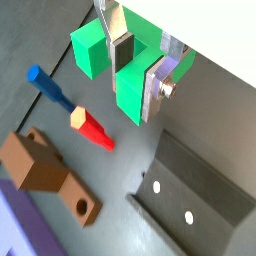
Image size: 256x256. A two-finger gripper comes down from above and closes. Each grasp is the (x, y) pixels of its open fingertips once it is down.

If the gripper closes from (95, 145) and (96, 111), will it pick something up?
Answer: Yes

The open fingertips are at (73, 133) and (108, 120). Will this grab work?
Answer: Yes

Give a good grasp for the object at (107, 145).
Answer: [[81, 146], [99, 111]]

